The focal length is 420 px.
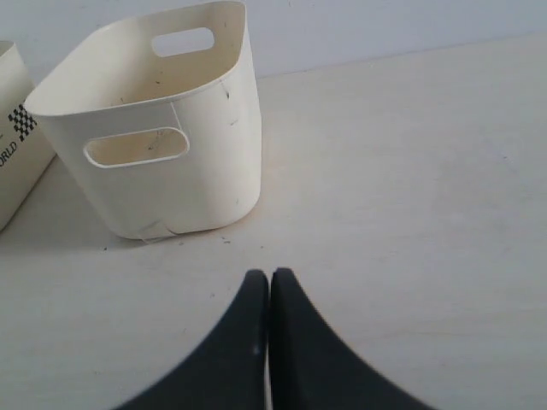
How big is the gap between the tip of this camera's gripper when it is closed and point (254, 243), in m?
0.256

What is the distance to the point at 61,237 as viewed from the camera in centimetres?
43.6

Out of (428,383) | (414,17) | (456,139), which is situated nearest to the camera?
(428,383)

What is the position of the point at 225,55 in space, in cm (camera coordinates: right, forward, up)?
(-5.7, 51.9, 16.0)

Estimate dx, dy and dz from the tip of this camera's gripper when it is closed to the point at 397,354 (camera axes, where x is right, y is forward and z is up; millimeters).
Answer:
(81, 151, -75)

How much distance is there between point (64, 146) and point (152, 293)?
13.6 cm

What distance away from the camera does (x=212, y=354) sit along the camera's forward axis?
0.075m

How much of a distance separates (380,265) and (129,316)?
0.202 metres

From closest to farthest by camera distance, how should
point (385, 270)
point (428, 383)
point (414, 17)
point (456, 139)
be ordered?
point (428, 383), point (385, 270), point (456, 139), point (414, 17)

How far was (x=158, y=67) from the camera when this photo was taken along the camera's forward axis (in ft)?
1.741

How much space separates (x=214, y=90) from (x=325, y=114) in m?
0.261

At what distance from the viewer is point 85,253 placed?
408 mm

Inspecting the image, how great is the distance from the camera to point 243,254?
1.201ft

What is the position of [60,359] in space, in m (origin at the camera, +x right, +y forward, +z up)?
(-0.158, 0.318, -0.129)

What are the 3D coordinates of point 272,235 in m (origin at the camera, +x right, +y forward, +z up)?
(0.000, 0.379, -0.044)

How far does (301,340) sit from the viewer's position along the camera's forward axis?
8.1 centimetres

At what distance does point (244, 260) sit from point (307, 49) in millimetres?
390

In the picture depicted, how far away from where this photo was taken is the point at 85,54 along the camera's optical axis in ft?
1.462

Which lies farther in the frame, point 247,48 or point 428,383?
point 247,48

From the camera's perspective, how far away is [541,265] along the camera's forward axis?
0.993 feet

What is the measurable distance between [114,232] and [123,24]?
0.824 ft

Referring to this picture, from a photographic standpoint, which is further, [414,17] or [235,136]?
[414,17]

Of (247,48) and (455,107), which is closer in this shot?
(247,48)

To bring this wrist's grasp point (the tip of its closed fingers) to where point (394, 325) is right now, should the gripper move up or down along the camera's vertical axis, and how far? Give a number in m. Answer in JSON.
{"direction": "down", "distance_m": 0.062}

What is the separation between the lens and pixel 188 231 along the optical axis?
0.389m

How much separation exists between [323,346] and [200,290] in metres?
0.279

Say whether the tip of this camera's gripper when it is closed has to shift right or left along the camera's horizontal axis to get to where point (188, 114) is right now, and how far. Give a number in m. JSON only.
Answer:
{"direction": "left", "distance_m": 0.059}
